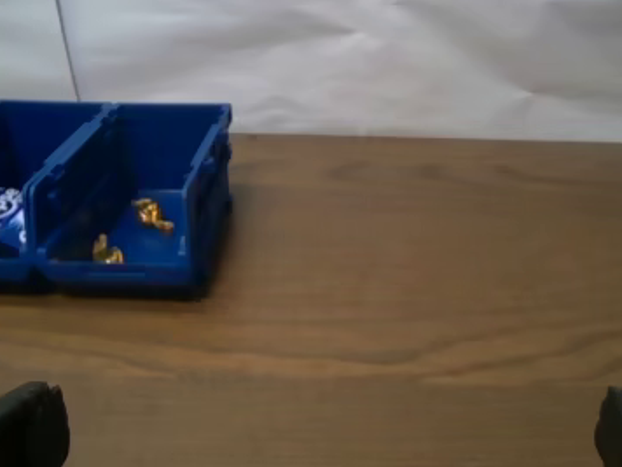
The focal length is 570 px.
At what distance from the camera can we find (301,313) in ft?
1.232

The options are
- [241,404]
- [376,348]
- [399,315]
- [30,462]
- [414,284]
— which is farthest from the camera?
[414,284]

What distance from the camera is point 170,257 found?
1.391 feet

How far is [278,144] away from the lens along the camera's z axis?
598 mm

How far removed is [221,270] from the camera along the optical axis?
0.417 metres

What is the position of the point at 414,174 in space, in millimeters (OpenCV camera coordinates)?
(100, -57, 541)

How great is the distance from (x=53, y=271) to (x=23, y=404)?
299 millimetres

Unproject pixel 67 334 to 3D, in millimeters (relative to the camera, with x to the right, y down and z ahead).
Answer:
(-149, 62, 360)

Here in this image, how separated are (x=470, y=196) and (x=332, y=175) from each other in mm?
128

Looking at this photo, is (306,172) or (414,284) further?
(306,172)

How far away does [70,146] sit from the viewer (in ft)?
1.299

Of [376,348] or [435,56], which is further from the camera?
[435,56]

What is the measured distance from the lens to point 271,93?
0.580 meters

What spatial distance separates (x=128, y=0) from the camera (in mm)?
541

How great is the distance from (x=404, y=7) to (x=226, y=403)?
0.394m

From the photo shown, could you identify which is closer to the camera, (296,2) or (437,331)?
(437,331)

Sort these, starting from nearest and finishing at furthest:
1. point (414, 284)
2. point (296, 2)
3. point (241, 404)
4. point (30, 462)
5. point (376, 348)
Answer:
point (30, 462) < point (241, 404) < point (376, 348) < point (414, 284) < point (296, 2)

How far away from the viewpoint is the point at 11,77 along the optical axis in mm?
591

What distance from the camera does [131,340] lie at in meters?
0.357

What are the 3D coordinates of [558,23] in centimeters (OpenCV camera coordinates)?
(23.7, -20.0, 52.8)

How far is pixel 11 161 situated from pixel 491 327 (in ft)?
1.322

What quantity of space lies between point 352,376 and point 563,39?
1.330 feet

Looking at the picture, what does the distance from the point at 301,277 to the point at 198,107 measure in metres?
0.166
